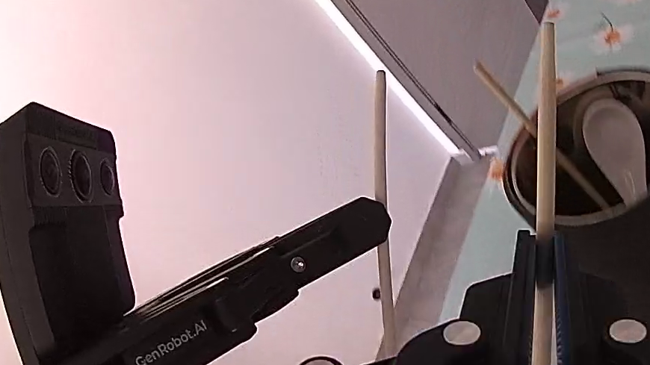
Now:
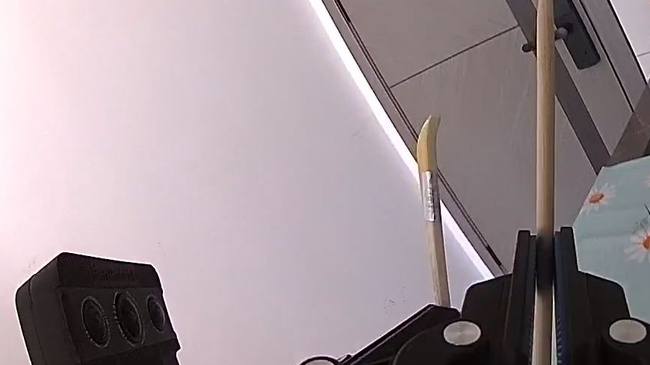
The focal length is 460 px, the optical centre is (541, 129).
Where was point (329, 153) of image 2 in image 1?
[275, 40]
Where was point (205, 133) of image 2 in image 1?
[155, 47]
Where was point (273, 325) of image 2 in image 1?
[251, 222]
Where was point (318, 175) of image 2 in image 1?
[268, 63]
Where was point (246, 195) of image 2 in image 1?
[204, 98]
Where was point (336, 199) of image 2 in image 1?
[288, 84]
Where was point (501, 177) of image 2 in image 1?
[443, 33]
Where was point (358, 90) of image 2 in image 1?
out of view
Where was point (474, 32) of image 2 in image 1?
out of view
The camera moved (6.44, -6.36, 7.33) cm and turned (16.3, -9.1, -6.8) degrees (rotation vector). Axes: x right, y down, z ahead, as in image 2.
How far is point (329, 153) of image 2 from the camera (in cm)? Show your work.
In image 1: (275, 40)
Lens distortion: too large to triangulate
Depth ≈ 143.9 cm
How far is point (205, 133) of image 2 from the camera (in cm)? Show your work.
In image 1: (155, 47)
Lens distortion: too large to triangulate
Depth ≈ 109.2 cm
